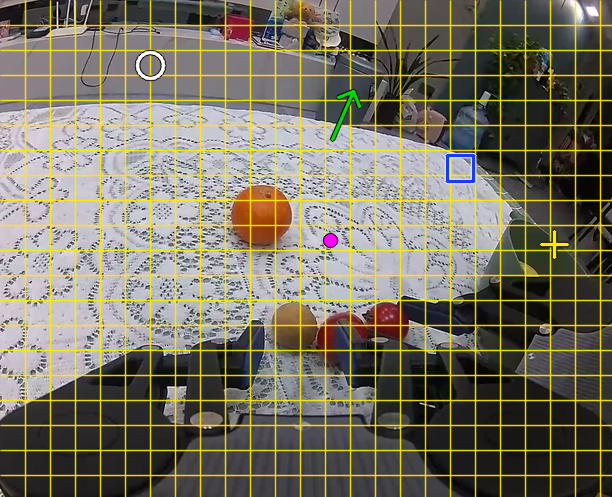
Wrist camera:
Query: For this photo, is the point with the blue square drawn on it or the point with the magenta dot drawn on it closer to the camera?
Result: Looks like the point with the magenta dot drawn on it.
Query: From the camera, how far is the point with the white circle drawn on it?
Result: Around 1.161 m.
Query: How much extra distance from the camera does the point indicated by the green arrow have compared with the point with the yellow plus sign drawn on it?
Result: The gap is 1.167 m.
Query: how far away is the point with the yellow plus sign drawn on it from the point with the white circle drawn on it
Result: I get 1.568 m.
